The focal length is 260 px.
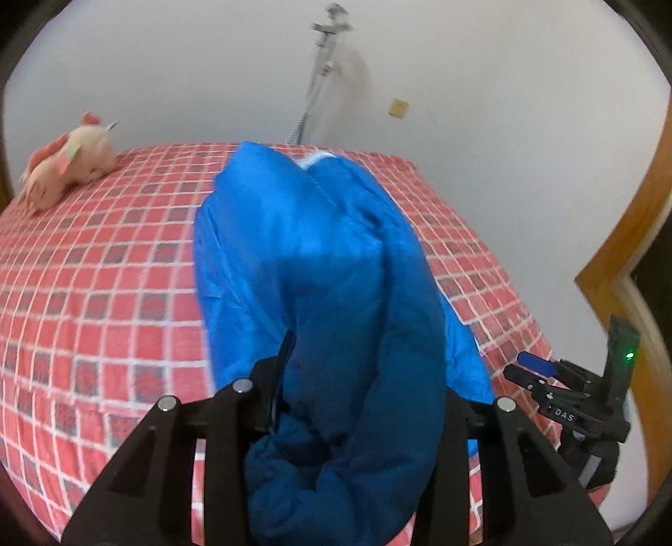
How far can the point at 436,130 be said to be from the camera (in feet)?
3.859

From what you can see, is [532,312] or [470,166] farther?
[470,166]

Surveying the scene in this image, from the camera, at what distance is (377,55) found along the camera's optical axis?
82.1cm

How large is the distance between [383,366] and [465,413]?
0.031 m

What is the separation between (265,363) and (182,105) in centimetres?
118.1

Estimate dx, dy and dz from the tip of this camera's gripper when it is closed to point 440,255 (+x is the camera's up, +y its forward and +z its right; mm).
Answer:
(78, 372, 212)

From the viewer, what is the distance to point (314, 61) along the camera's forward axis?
0.787m

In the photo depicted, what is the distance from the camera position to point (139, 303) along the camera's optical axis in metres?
0.257

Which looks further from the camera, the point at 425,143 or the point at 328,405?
the point at 425,143

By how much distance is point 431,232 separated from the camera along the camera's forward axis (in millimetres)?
558

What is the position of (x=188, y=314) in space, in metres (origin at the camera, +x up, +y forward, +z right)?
(-0.046, 0.273, -0.180)

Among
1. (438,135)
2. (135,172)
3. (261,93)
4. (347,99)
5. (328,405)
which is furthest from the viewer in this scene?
(438,135)

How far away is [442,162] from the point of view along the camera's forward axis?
1345 mm

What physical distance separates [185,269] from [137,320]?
102 millimetres

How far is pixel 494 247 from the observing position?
46.98 inches

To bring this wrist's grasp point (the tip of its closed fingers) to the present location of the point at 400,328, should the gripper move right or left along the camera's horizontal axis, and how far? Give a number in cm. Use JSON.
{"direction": "right", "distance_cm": 2.1}

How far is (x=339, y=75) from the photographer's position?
87.3 centimetres

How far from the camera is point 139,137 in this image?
0.763 metres

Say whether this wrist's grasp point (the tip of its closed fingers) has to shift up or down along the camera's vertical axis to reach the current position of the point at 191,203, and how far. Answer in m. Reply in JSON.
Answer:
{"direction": "up", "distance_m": 0.172}

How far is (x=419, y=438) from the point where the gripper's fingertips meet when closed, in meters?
0.080

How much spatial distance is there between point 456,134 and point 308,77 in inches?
34.95

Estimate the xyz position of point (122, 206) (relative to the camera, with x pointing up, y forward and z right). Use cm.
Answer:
(13.7, 36.1, -42.3)

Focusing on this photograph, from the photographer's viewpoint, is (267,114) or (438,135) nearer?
(267,114)

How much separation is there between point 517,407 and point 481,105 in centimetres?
162.1

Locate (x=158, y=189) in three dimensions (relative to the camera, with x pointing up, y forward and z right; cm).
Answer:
(18.2, 42.4, -37.7)

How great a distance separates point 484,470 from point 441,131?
1519 millimetres

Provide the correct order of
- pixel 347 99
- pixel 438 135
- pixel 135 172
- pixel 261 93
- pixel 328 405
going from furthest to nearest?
pixel 438 135 → pixel 347 99 → pixel 261 93 → pixel 135 172 → pixel 328 405
